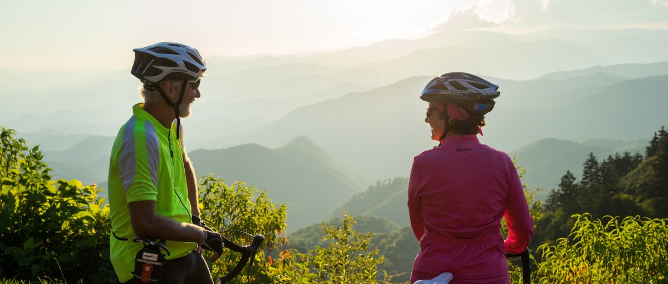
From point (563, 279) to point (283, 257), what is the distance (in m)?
3.82

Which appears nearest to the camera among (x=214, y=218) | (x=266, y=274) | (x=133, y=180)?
(x=133, y=180)

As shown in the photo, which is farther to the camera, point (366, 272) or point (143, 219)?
point (366, 272)

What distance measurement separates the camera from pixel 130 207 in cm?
266

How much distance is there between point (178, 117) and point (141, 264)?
0.98m

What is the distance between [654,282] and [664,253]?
1.47 ft

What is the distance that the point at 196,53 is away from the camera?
3359 millimetres

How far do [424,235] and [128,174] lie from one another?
1862mm

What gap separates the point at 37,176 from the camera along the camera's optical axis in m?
6.67

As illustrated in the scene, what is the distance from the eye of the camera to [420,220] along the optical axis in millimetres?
3107

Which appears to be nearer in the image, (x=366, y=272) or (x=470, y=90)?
(x=470, y=90)

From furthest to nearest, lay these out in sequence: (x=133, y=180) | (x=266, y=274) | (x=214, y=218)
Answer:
(x=214, y=218) → (x=266, y=274) → (x=133, y=180)

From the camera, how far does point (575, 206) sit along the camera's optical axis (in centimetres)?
6384

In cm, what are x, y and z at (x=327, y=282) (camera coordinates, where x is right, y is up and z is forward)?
(-9, -185, 606)

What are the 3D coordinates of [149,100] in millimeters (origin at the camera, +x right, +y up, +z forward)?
(-1209, 270, 3004)

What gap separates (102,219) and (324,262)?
3.00 meters

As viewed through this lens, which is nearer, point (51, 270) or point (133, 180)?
point (133, 180)

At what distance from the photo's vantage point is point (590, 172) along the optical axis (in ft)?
235

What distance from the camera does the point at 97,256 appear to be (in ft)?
18.7

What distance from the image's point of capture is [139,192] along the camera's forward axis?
8.61ft

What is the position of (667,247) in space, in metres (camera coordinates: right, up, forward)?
(4.41, -1.40, 6.07)

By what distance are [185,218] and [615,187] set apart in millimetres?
76016

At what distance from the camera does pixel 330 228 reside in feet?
24.5
